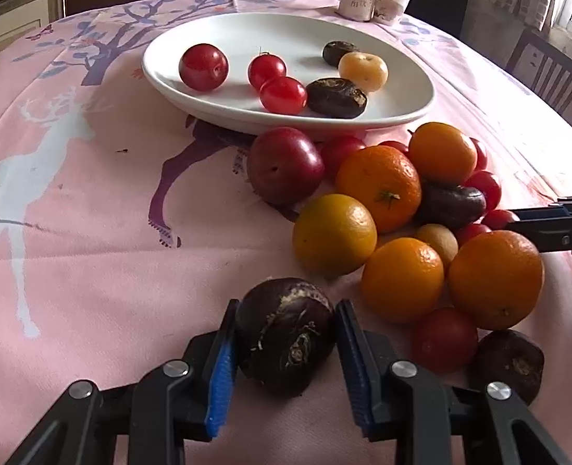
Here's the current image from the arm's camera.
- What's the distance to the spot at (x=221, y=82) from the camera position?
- 22.7 cm
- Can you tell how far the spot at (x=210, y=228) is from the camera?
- 16.0 cm
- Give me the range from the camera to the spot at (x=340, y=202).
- 13.5 cm
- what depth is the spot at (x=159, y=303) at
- 13.1 cm
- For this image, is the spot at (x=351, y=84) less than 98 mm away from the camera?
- No
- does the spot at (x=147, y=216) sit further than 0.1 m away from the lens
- Yes
